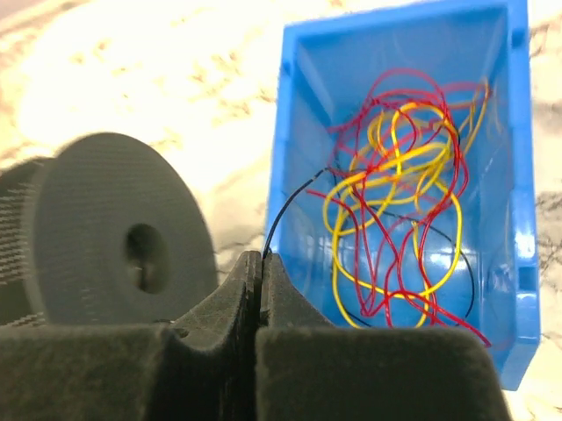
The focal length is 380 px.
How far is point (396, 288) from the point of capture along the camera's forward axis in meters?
0.314

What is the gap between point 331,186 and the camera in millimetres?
342

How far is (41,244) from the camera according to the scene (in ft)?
0.669

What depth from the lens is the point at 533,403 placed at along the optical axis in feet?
0.890

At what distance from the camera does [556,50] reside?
0.311 meters

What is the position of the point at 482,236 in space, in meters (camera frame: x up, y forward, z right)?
(-0.019, 0.285, 0.151)

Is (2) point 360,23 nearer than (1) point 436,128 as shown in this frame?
Yes

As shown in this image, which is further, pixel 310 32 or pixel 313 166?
pixel 313 166

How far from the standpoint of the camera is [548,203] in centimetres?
29.2

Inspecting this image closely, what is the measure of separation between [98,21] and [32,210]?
1.370 ft

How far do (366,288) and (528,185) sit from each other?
0.520ft

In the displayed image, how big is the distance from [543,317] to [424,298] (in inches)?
3.29

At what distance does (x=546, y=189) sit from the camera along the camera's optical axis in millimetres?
295

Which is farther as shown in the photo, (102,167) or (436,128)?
(436,128)

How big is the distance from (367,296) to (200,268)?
14.9cm

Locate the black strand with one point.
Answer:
(283, 210)

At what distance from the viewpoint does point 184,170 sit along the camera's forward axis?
41.6cm

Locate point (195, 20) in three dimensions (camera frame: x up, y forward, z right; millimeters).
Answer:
(228, 455, -103)
